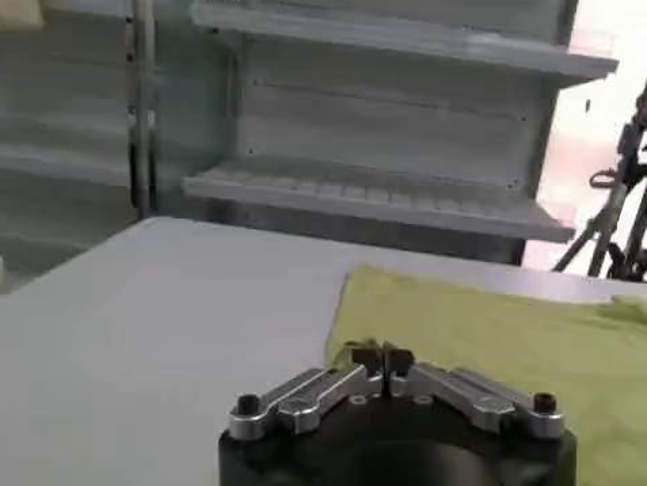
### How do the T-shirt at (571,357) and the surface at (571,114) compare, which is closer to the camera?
T-shirt at (571,357)

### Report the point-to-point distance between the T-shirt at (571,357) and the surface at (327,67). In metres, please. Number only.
1.11

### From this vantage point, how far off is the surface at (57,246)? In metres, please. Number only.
1.48

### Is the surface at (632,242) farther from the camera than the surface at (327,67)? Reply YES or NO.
NO

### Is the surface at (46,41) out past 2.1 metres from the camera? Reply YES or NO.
NO

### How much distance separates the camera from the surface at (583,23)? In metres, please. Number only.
1.21

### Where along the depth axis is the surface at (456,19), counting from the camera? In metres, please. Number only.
1.22

